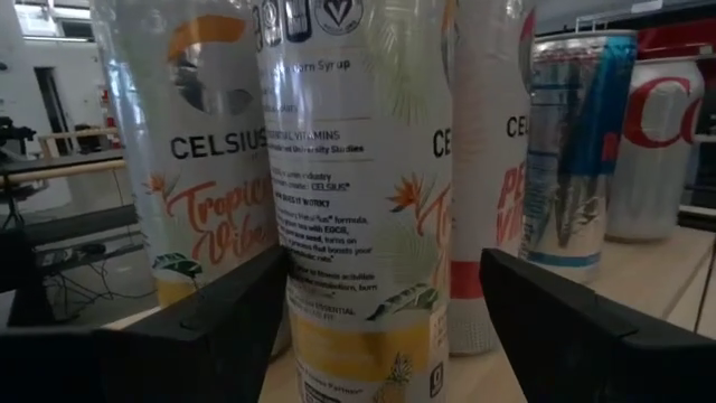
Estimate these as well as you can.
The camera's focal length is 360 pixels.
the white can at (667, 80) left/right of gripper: Right
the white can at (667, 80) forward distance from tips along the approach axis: 13.3 cm
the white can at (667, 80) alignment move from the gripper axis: Right by 17.5 cm / up by 5.2 cm
